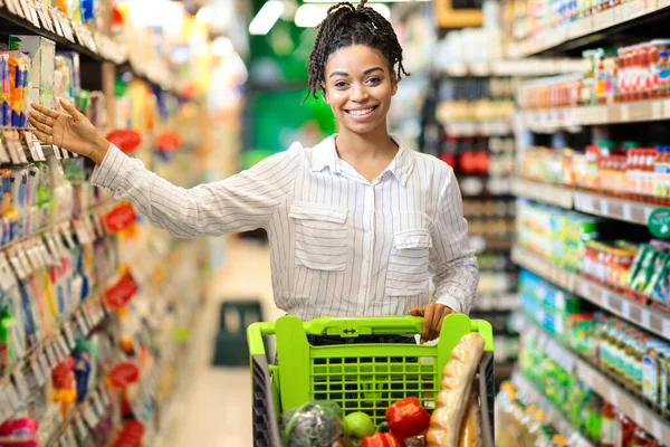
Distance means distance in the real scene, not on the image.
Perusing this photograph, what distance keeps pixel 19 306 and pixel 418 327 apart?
1274 millimetres

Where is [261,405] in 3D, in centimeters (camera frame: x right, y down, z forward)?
(-16, 41, 221)

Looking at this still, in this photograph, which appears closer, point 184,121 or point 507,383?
point 507,383

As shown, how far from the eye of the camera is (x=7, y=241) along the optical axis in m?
2.79

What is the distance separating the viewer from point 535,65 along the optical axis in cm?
751

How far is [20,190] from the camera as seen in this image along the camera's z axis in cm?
288

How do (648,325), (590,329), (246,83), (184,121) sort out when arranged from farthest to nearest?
(246,83) → (184,121) → (590,329) → (648,325)

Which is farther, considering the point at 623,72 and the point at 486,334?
the point at 623,72

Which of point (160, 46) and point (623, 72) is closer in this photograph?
point (623, 72)

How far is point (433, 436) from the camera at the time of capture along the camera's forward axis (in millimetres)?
2139

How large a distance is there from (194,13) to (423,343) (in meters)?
7.55

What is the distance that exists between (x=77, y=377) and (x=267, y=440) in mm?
1888

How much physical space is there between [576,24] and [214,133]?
9.01 meters

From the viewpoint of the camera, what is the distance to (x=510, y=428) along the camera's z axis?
524 cm

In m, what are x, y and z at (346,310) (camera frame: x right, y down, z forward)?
(0.03, 0.24, 2.73)

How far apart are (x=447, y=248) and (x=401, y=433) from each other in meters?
0.76

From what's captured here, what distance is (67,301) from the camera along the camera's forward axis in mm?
3633

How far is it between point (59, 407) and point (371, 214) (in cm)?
148

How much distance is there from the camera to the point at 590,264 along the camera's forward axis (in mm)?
4496

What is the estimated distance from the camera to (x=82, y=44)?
3418mm

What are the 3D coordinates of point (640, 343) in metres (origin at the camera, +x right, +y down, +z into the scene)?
(1.20, 0.47, 3.88)

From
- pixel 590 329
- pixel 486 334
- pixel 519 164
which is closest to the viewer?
pixel 486 334

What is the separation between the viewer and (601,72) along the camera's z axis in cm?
425
